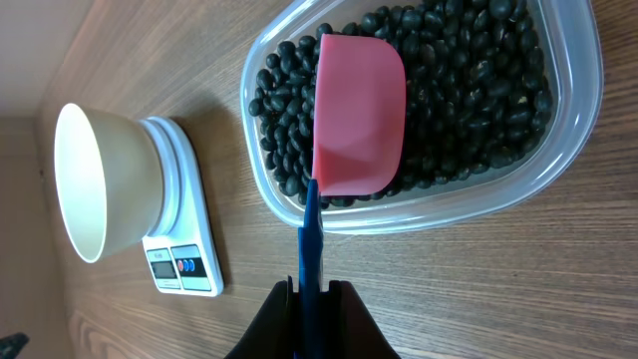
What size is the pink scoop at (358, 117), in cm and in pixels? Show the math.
Physical span ≈ 6.5 cm
Edge pixels: (354, 194), (364, 37)
Span in the image = √((364 - 354)² + (194 - 37)²) = 157 px
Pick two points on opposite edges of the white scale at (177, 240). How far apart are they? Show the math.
Physical span ≈ 21.3 cm
Edge pixels: (150, 117), (190, 295)
Span in the image = √((190 - 150)² + (295 - 117)²) = 182 px
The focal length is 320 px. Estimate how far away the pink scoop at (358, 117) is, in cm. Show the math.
Distance from the camera = focal length · physical span / span in the image = 320 · 6.5 / 157 = 13.2 cm
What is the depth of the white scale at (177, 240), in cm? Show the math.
Distance from the camera = focal length · physical span / span in the image = 320 · 21.3 / 182 = 37.5 cm
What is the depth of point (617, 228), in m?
0.149
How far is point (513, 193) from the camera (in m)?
0.114
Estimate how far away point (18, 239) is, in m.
0.857
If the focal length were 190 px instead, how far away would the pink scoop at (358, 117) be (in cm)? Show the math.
Distance from the camera = focal length · physical span / span in the image = 190 · 6.5 / 157 = 7.9 cm
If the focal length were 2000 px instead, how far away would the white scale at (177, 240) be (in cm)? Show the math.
Distance from the camera = focal length · physical span / span in the image = 2000 · 21.3 / 182 = 234.1 cm
